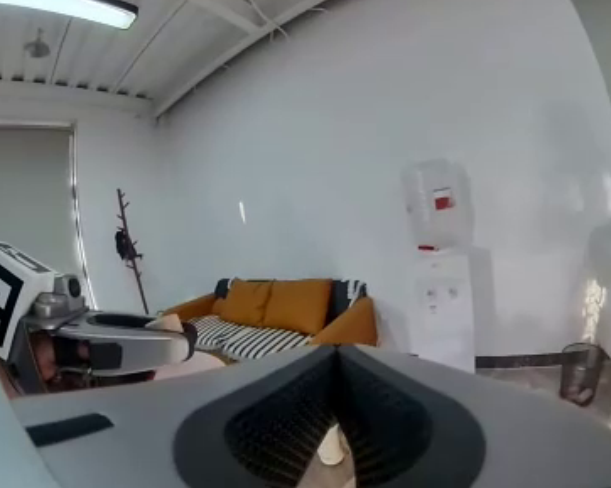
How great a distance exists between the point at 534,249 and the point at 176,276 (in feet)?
10.76

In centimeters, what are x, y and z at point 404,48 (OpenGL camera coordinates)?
(57.9, 121.8, -123.0)

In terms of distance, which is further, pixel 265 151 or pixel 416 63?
pixel 265 151

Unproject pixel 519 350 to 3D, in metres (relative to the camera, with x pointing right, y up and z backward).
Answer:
(1.251, -0.682, -1.161)

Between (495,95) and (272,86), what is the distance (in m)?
1.62

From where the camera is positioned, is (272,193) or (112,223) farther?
(112,223)

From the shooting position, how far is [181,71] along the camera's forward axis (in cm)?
223.8

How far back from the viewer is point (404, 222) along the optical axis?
1459 mm

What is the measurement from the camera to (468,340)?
1084 millimetres

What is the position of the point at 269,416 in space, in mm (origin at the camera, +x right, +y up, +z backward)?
(-12, -52, -71)

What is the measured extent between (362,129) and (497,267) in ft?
3.89

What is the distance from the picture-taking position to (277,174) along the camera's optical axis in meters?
1.95

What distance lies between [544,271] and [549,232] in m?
0.22

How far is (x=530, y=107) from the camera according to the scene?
0.91 metres

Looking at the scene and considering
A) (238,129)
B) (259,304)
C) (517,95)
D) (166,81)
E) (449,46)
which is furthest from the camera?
(166,81)

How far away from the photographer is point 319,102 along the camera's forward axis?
1631 millimetres

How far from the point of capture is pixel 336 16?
142.5 cm

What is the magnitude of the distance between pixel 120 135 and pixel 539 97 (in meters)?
3.71

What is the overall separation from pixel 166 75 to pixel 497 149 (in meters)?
3.06

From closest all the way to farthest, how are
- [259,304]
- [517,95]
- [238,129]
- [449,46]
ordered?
[517,95] → [449,46] → [259,304] → [238,129]

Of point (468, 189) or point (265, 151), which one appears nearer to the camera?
point (468, 189)

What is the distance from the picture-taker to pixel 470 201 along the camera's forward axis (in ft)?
3.98

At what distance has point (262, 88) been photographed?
1.90m
